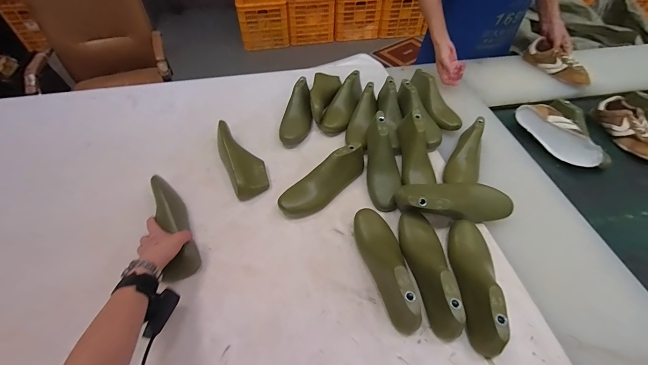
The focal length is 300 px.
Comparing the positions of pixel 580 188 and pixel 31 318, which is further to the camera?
pixel 580 188

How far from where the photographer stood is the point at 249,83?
0.938 metres

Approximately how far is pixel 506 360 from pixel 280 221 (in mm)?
476

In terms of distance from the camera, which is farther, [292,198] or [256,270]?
[292,198]

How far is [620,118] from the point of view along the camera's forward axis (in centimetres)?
88.1

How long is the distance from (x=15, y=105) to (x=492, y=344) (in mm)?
1408

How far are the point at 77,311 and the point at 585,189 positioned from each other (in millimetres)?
1177

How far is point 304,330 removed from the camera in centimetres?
51.3

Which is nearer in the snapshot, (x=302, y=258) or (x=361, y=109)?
(x=302, y=258)

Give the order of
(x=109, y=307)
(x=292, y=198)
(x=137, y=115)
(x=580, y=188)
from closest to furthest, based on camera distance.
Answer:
(x=109, y=307), (x=292, y=198), (x=580, y=188), (x=137, y=115)

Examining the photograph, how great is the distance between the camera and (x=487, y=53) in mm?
1071

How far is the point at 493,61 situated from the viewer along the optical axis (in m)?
1.099

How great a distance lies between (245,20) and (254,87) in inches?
75.33

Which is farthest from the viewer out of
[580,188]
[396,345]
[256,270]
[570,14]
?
[570,14]

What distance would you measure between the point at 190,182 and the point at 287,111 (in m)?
0.316

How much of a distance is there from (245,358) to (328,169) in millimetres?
393

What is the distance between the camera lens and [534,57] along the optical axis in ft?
3.451

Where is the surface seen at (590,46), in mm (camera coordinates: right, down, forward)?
(1091, -559, 1227)

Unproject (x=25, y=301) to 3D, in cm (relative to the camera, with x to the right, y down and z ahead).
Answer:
(-54.3, 21.6, 54.4)

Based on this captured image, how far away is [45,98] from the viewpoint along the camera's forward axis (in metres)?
0.971

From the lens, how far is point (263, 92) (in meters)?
0.913

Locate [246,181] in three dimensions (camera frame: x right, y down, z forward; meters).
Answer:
(-0.180, -0.003, 0.690)

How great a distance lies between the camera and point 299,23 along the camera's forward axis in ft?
8.628
